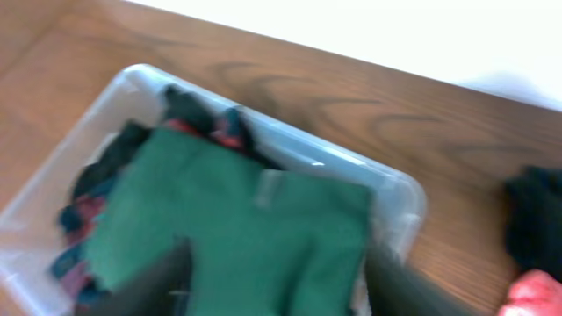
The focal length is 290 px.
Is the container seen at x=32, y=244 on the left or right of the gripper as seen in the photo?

left

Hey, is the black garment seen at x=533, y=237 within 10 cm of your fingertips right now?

no

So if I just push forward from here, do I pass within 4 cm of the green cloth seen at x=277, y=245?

no

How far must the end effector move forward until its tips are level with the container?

18.3 cm

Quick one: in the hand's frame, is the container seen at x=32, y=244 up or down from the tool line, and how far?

15.9 cm down

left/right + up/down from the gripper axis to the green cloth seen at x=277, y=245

0.1 cm to the left, 9.8 cm down

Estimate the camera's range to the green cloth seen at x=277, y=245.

24.3 cm

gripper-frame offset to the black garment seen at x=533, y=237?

27.0 cm to the right, 13.2 cm down, 16.8 cm forward

